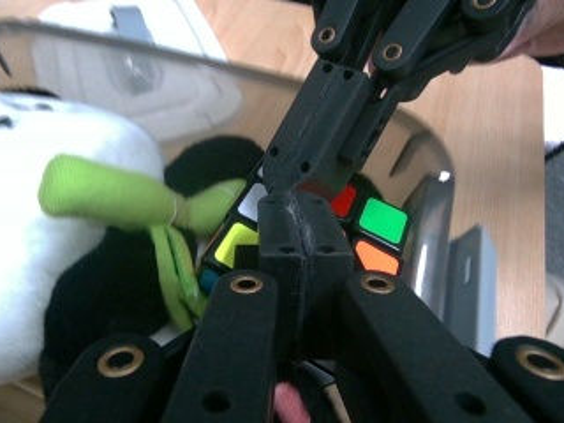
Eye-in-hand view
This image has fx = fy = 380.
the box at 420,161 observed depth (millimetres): 156
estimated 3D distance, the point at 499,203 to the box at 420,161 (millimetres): 183
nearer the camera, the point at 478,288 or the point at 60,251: point at 60,251
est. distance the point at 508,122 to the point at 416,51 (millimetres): 301
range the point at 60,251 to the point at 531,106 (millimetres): 398
